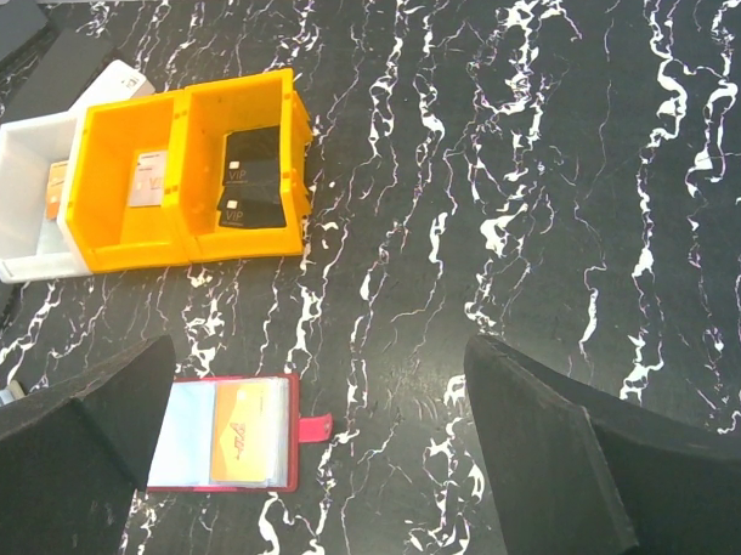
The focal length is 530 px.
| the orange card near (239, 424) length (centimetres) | 8.6 |
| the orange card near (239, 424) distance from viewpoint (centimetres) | 47.7 |
